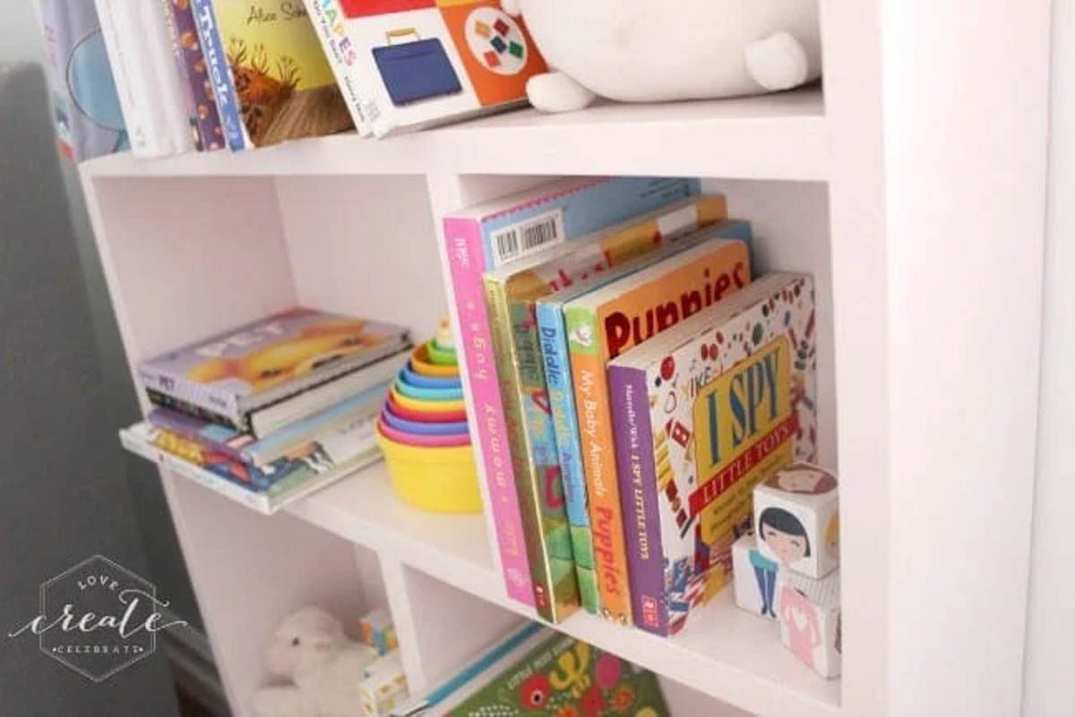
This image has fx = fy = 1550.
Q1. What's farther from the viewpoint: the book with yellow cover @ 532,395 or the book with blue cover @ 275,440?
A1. the book with blue cover

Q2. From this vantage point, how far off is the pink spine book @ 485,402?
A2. approximately 92.2 cm

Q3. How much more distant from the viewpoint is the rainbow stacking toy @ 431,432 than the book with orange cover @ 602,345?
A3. approximately 24.6 cm

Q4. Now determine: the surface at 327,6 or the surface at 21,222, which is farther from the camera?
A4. the surface at 21,222

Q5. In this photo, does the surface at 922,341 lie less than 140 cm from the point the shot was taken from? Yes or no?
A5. yes

